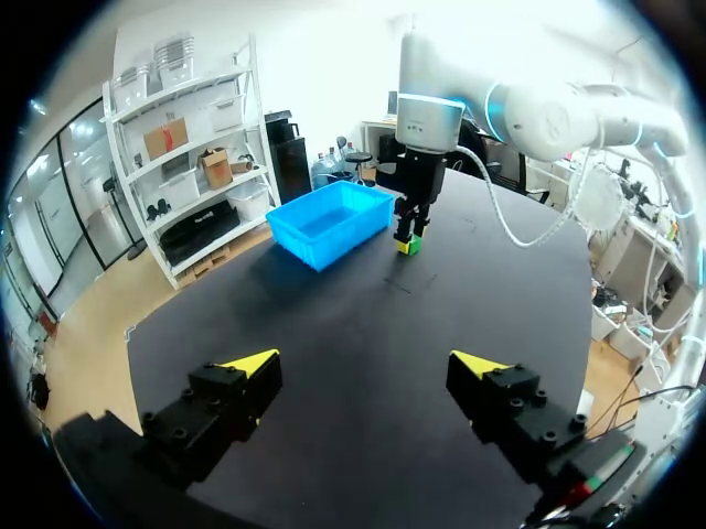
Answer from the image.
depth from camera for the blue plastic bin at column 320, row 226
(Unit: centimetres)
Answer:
around 52.0 cm
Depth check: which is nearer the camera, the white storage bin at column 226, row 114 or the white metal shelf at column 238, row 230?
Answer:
the white storage bin
